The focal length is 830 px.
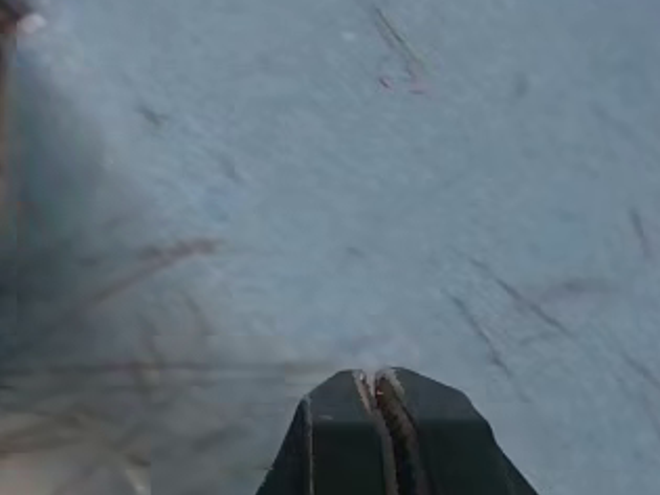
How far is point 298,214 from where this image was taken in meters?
0.152

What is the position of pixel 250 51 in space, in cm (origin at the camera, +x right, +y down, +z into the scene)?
(-1.6, -3.9, 16.6)

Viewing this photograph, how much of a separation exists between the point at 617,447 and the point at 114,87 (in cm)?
11.3

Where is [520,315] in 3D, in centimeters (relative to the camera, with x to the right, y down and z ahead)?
(3.6, 1.3, 15.8)

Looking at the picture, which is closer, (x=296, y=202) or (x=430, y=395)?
(x=430, y=395)

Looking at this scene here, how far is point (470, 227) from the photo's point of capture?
0.537 feet

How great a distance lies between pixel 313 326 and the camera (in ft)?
0.469

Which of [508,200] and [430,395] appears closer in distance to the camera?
[430,395]

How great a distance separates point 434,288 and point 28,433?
0.076 metres

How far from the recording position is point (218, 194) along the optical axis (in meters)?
0.149

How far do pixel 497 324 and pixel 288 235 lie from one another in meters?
0.042

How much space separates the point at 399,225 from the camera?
15.8 cm

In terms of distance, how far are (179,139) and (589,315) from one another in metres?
0.085

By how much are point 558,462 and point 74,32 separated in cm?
11.8

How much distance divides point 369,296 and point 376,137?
1.39 inches

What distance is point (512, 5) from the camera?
0.196 meters

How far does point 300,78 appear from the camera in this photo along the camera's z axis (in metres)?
0.167

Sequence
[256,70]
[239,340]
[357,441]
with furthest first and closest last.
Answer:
[256,70] > [239,340] > [357,441]

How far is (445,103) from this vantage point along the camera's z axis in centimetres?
17.6

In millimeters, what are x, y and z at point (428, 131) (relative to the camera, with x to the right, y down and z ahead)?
(20, -23, 171)

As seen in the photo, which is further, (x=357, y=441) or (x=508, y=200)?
(x=508, y=200)

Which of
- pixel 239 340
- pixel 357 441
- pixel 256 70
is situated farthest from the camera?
pixel 256 70

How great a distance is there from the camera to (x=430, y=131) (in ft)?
0.563
